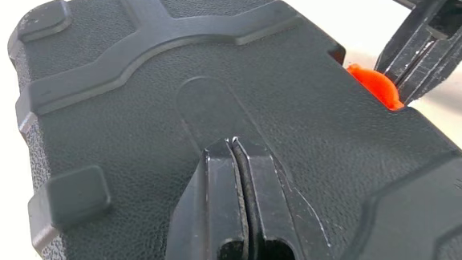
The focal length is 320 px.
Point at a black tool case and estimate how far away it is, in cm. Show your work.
Pixel: (143, 72)
Edge pixels: (30, 152), (438, 130)
Span in the image = √((438 - 30)² + (152 - 130)²) = 409 px
Physical span ≈ 15.5 cm
Distance = focal length · physical span / span in the image = 320 · 15.5 / 409 = 12.1 cm
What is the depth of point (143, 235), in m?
0.093
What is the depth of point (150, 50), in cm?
14.0
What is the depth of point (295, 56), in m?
0.138
